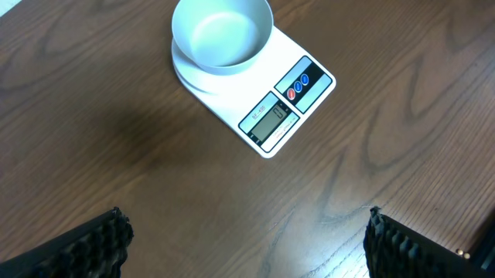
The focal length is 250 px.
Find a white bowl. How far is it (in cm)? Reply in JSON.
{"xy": [222, 28], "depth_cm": 34.4}
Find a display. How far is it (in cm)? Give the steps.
Position in the image: (275, 116)
Opposite edges: (256, 136), (282, 109)
Span in the image = sqrt((282 - 256)^2 + (136 - 109)^2) = 37 px
Real span: about 5.1 cm
Depth = focal length * real span / span in the image = 250 * 5.1 / 37 = 34.5 cm
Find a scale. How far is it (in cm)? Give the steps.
Position in the image: (264, 100)
Opposite edges: (212, 110), (282, 32)
Span in the image = sqrt((282 - 212)^2 + (110 - 32)^2) = 105 px
Real span: about 15.3 cm
Depth = focal length * real span / span in the image = 250 * 15.3 / 105 = 36.4 cm
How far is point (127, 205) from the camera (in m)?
0.33
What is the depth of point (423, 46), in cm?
38.1
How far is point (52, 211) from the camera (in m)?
0.33
